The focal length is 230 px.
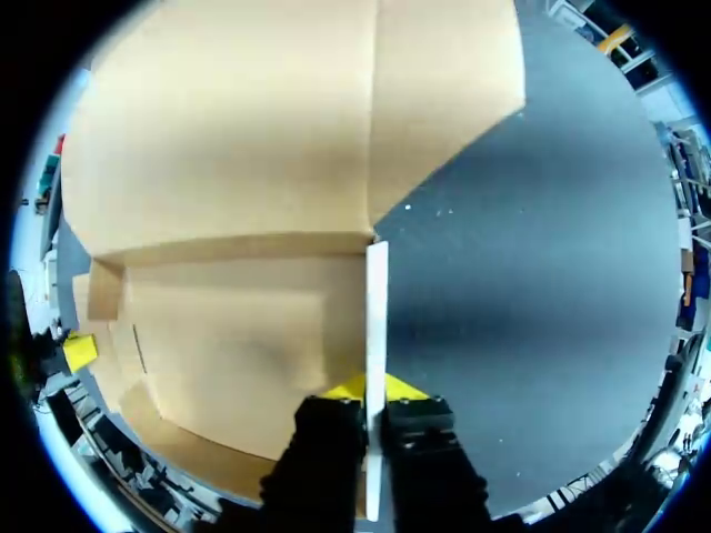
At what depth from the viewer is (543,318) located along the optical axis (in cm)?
10.5

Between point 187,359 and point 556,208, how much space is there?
248 millimetres

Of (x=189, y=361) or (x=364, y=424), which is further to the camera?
(x=189, y=361)

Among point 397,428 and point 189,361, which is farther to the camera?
point 189,361

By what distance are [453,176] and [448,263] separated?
0.044m

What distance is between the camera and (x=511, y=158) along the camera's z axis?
9.8cm

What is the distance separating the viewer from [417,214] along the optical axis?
0.335 feet

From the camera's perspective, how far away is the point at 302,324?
0.351ft

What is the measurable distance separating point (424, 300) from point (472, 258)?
3.1cm

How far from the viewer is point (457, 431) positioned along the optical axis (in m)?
0.111

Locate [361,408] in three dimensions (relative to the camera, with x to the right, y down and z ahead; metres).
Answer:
(-0.003, 0.041, 0.070)

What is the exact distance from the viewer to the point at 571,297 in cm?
10.3

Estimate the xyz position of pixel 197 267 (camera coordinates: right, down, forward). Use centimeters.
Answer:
(-10.1, -1.0, 10.7)

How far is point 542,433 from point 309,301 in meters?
0.190

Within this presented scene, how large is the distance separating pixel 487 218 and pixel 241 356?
0.147 m

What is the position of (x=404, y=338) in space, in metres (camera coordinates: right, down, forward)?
(0.016, 0.025, 0.107)

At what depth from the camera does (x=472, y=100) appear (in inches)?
3.73

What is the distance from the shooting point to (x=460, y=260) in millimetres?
103

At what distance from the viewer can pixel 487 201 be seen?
10.0 cm

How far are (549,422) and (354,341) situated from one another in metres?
0.159

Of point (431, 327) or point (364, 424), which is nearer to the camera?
point (364, 424)
